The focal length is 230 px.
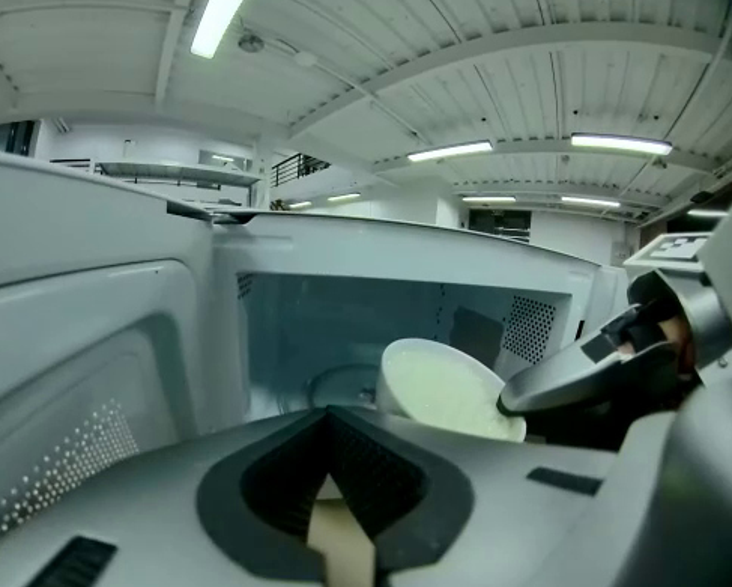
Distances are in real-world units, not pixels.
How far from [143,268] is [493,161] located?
495.7cm

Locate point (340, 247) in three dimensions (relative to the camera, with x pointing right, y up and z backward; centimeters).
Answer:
(-1.4, 2.6, -12.6)

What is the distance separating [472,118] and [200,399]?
3.740 metres

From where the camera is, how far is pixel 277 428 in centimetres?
8.1

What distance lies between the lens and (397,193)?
16.515 feet

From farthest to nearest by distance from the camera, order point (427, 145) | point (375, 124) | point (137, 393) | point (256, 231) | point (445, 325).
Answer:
point (427, 145) → point (375, 124) → point (445, 325) → point (256, 231) → point (137, 393)

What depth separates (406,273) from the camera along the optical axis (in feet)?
0.455

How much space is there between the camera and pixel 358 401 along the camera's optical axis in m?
0.284

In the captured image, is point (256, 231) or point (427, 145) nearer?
point (256, 231)

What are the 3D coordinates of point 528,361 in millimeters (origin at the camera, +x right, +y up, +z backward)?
(183, -74, -230)

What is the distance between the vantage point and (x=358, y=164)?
4056mm

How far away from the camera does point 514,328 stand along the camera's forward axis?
0.256 metres

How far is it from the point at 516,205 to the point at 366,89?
4798 millimetres

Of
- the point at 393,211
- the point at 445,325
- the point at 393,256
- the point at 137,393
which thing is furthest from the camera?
the point at 393,211

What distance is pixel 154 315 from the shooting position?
0.188 ft

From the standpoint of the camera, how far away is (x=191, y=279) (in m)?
0.079

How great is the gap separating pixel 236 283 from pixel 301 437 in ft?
0.291

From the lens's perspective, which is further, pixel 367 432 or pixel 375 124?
pixel 375 124

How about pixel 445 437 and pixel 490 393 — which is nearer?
pixel 445 437

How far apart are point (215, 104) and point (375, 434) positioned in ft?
11.862

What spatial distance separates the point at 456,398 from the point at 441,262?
3.49 inches

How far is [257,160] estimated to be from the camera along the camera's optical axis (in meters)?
2.600

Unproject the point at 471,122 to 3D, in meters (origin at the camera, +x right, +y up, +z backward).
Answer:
(1.523, 2.312, -2.661)
